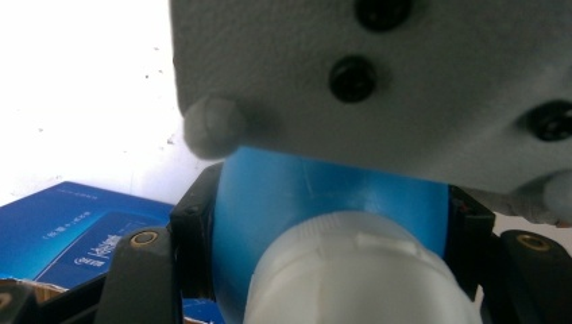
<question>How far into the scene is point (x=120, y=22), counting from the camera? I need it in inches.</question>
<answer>Around 12.2 in</answer>
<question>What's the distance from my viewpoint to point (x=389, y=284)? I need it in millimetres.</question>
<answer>Around 53 mm</answer>
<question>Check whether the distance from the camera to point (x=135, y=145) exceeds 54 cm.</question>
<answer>Nope</answer>
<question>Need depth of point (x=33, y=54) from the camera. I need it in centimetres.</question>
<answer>Around 32.3 cm</answer>
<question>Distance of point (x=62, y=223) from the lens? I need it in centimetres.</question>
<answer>Around 28.2 cm</answer>
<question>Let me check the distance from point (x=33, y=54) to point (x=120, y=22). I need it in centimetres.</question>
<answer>Around 10.9 cm</answer>
